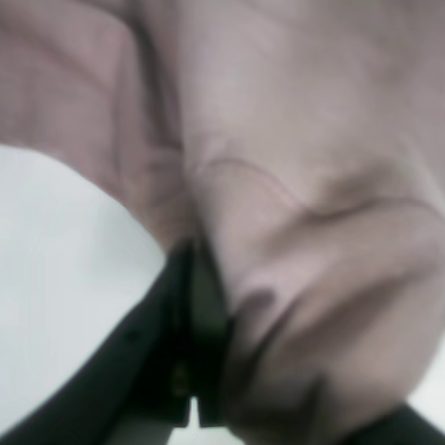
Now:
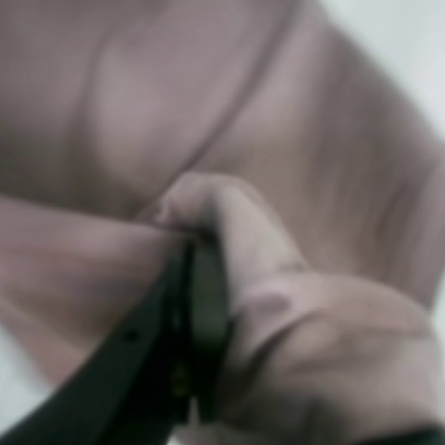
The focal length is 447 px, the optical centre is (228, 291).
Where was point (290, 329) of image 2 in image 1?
moved
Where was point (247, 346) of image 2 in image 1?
moved
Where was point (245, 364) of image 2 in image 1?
on the gripper
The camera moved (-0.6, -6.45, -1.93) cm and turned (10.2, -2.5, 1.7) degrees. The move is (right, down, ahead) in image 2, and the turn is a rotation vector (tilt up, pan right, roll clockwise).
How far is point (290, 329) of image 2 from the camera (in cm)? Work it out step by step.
Same point in image 1: it moved, so can't triangulate
Depth: about 8.9 cm
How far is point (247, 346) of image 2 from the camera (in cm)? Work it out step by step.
Same point in image 1: it moved, so can't triangulate
Depth: about 9.1 cm
